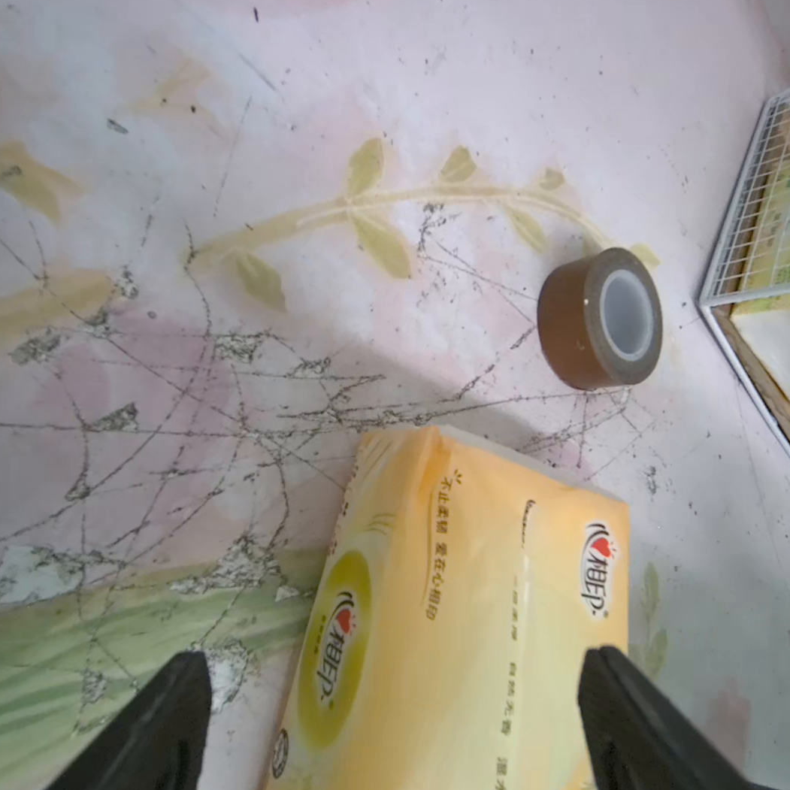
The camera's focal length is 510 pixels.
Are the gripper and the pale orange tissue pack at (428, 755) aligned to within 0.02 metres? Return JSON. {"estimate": false}
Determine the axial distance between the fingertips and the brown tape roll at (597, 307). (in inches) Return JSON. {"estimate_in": 5.5}
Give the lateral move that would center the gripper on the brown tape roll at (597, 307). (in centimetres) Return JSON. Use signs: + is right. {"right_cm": 8.4}
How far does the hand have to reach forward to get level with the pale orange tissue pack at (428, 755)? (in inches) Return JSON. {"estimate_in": 0.3}
